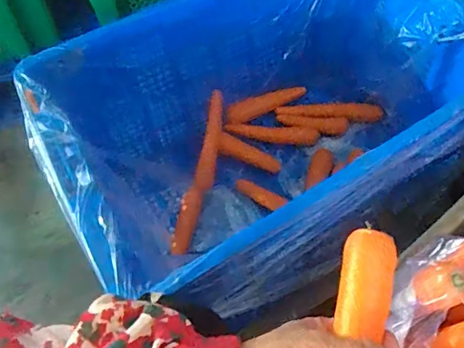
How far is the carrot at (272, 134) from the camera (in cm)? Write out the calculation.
Edges: (225, 130), (319, 136)
True size ≈ 17.8 cm
Apparent size = √((319 − 225)² + (136 − 130)²) = 94 px
Focal length ≈ 450 px
Depth = focal length × true size / apparent size = 450 × 17.8 / 94 = 85.2 cm
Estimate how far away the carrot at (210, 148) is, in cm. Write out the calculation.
Edges: (221, 91), (201, 190)
True size ≈ 18.1 cm
Apparent size = √((221 − 201)² + (190 − 91)²) = 101 px
Depth = focal length × true size / apparent size = 450 × 18.1 / 101 = 80.6 cm
